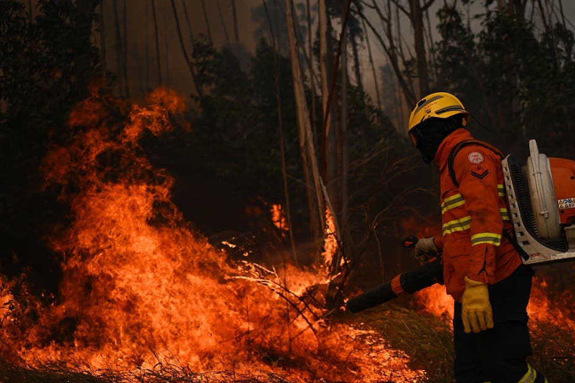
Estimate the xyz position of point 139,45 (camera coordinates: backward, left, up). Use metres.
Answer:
(-17.42, 5.07, 5.01)

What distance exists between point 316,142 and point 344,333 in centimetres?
241

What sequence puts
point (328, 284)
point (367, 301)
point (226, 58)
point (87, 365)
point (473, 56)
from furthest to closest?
point (473, 56) > point (226, 58) > point (328, 284) > point (87, 365) > point (367, 301)

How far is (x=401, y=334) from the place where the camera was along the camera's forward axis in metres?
5.20

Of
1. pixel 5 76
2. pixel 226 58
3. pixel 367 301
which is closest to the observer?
pixel 367 301

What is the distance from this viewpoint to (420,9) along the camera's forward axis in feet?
36.0

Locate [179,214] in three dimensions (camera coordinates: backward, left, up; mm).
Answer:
(-6933, 1467, -314)

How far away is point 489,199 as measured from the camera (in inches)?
93.8

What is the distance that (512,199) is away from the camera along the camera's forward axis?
2502 mm

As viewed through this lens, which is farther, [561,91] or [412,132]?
[561,91]

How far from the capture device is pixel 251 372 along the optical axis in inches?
166

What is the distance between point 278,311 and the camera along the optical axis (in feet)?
18.0

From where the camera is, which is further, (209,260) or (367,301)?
(209,260)

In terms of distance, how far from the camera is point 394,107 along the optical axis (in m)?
61.7

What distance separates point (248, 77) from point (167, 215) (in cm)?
1322

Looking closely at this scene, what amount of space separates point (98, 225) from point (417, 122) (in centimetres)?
467

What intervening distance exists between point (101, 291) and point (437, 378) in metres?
3.96

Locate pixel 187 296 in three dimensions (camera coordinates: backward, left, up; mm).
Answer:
(-5584, 1092, -1147)

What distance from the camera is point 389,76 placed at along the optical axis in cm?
6061

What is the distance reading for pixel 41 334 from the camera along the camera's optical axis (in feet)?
19.0

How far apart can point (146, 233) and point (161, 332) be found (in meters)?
1.20

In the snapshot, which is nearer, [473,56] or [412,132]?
[412,132]

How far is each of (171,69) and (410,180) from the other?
9625 millimetres
